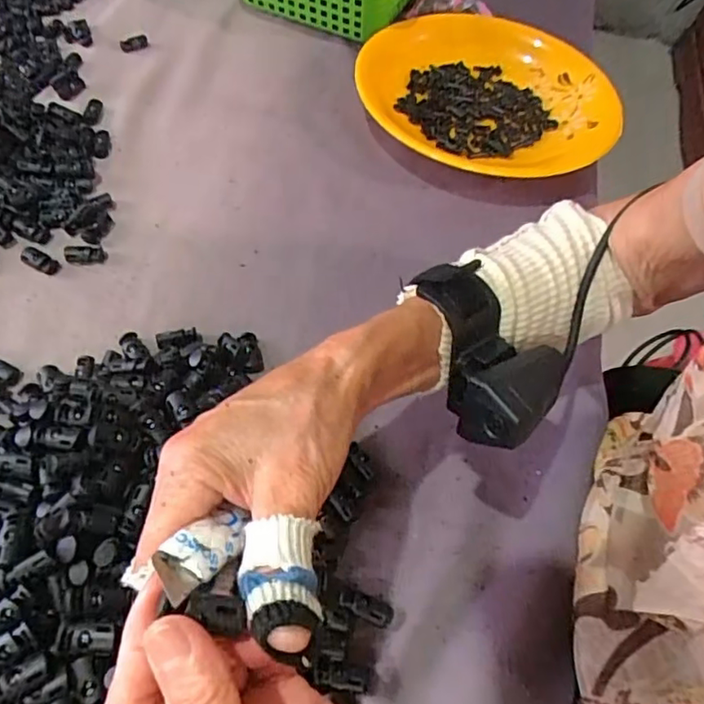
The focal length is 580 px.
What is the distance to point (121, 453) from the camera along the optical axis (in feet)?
1.081

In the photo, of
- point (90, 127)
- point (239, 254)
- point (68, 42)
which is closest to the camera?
point (239, 254)

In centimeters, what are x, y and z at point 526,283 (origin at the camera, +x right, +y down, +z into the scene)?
(9.3, -3.8, 31.9)

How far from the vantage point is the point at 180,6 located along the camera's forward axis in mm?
604

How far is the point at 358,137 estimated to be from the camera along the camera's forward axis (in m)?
0.544

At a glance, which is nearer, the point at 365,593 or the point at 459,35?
the point at 365,593

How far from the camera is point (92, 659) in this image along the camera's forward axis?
28.7 cm

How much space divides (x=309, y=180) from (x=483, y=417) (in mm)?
306

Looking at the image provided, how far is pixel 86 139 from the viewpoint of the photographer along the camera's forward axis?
0.480m

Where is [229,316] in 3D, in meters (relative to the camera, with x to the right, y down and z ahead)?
(-0.091, -0.027, 0.424)

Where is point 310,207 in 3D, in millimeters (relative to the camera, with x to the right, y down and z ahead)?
(-36, -125, 490)

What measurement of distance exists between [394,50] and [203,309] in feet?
1.122

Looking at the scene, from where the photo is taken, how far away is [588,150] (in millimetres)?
515

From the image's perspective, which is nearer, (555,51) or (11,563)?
(11,563)

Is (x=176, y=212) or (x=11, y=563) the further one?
(x=176, y=212)

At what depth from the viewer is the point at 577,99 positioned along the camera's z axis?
0.573 m

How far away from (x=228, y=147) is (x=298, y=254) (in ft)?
0.451

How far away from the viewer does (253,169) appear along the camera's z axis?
49.9cm

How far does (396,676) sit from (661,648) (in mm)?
124

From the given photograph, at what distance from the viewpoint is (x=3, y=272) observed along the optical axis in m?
0.411

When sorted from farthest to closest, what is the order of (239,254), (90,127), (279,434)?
(90,127)
(239,254)
(279,434)

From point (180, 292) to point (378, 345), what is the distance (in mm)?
219

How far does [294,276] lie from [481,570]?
0.782 feet
